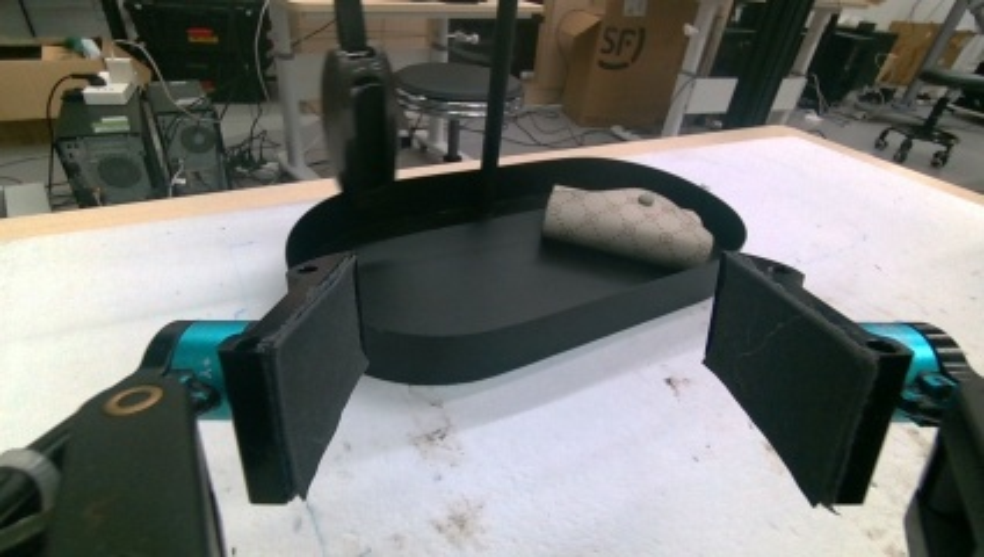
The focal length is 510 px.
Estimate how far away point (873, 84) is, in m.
3.64
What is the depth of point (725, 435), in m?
0.22
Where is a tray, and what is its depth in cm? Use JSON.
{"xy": [465, 279], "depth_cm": 30.2}
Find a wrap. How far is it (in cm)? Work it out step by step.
Pixel: (627, 219)
Edges: (547, 202), (712, 241)
Apparent size = sqrt((712 - 547)^2 + (241 - 202)^2) = 170 px
Real size: about 10.7 cm
Distance = focal length * real size / apparent size = 510 * 10.7 / 170 = 32.1 cm
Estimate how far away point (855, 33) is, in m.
3.40
